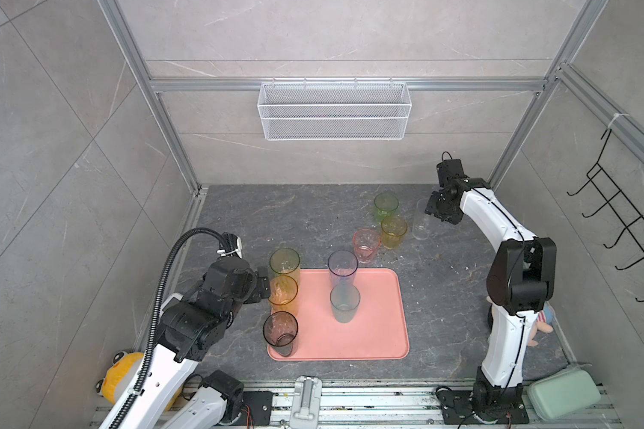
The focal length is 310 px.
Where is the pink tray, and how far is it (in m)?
(379, 329), 0.902 m
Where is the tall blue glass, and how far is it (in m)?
(339, 261), 0.853 m
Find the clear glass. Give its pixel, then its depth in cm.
(421, 226), 101.7 cm
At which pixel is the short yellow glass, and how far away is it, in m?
(392, 226), 1.042 m
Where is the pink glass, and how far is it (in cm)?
(366, 244), 104.4 cm
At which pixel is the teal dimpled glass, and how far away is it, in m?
(345, 299), 0.908 m
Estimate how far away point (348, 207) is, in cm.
117.4
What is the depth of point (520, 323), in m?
0.584
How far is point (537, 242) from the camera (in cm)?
55.5
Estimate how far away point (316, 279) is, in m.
0.975
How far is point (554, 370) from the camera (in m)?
0.805
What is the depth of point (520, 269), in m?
0.546
